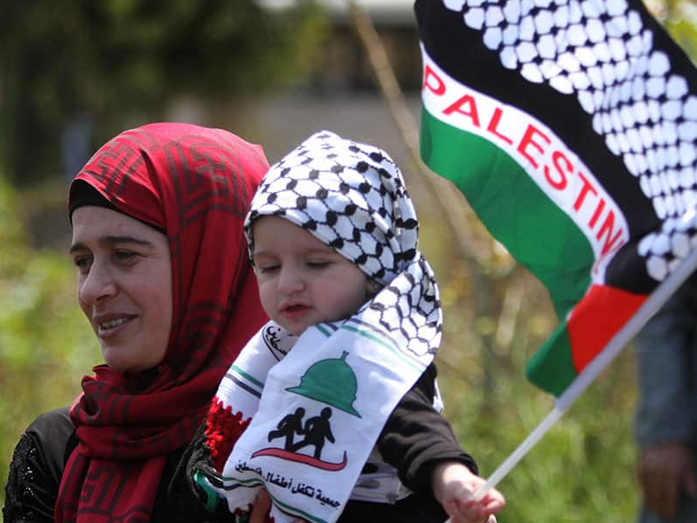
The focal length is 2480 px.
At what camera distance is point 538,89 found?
447 cm

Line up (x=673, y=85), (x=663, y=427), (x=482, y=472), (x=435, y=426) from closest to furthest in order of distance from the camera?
(x=435, y=426) → (x=673, y=85) → (x=663, y=427) → (x=482, y=472)

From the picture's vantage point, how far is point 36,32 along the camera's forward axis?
31.2m

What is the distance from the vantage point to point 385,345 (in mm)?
3759

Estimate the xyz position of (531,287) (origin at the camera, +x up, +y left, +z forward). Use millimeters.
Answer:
(-130, -900, 12215)

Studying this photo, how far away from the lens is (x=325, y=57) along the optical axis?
140 feet

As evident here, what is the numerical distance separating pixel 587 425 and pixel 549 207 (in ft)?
20.5

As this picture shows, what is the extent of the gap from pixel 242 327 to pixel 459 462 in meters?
1.18

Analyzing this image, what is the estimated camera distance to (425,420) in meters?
3.67

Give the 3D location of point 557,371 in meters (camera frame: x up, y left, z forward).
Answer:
(-0.18, -0.35, 4.12)

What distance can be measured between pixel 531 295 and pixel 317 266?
8.38 meters

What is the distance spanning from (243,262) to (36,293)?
8585mm

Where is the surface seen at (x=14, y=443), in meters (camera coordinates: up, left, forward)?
(-0.73, 1.34, 9.97)

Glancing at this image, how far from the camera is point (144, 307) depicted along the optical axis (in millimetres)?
4414

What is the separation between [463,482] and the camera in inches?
135

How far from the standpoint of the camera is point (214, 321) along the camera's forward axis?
14.8 feet

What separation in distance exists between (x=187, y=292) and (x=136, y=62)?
25.3 m

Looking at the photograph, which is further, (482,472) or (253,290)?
(482,472)

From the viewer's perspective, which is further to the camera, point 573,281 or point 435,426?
point 573,281

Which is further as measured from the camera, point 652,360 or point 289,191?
point 652,360

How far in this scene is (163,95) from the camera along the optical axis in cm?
3098

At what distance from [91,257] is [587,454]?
20.4 feet

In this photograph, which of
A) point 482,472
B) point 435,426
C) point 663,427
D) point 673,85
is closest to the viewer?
point 435,426
